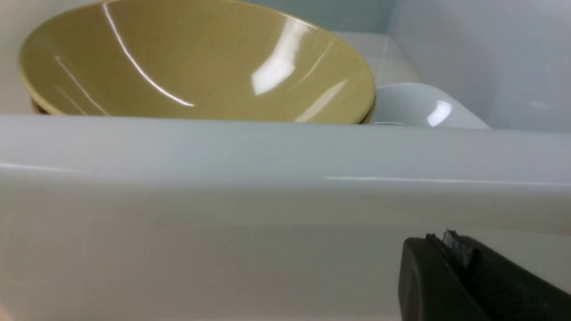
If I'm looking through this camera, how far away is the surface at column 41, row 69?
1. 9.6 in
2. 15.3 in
1
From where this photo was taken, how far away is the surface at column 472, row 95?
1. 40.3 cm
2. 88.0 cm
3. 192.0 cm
1
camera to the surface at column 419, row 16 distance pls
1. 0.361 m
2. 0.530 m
2
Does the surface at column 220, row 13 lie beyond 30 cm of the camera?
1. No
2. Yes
2
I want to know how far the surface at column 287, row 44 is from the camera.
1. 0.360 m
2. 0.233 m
1
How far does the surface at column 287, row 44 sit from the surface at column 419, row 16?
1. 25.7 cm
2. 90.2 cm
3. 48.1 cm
1
